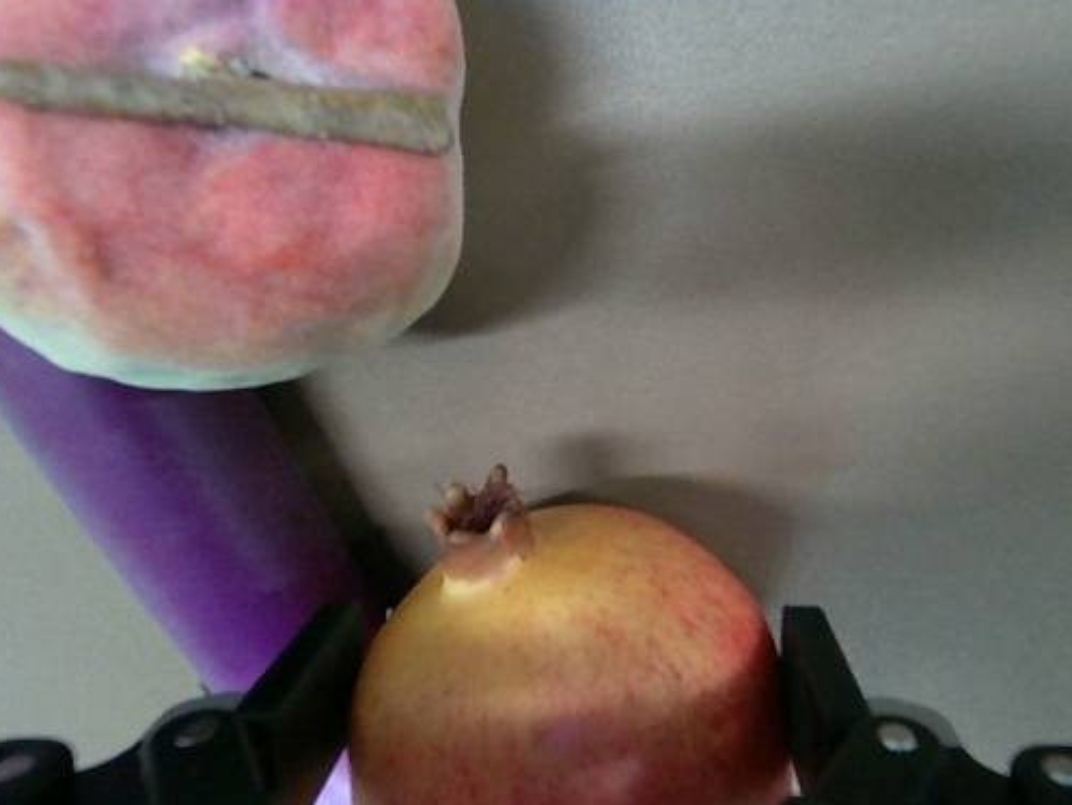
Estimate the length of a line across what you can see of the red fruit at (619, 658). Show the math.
True size ≈ 6.6 cm
Opposite edges: (369, 658), (775, 658)
Apparent size = 775 − 369 = 406 px
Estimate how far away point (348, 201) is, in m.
0.103
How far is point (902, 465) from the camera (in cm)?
15.8
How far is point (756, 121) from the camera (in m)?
0.143
